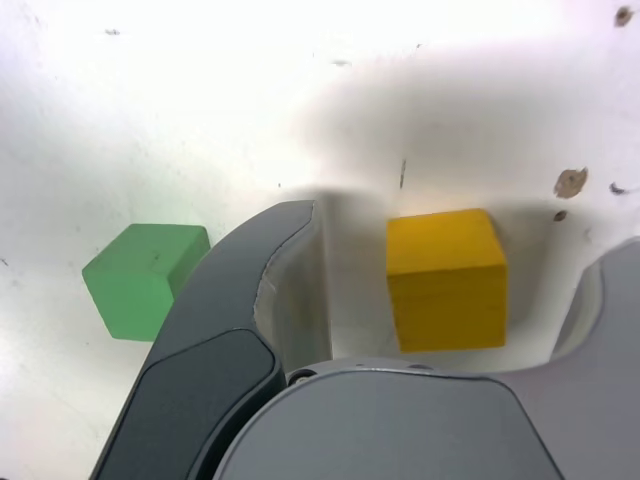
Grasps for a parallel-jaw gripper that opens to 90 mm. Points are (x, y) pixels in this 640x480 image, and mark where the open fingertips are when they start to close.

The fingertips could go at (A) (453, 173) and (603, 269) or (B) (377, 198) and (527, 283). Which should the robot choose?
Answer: B

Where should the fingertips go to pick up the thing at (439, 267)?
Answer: [[366, 270], [518, 257]]

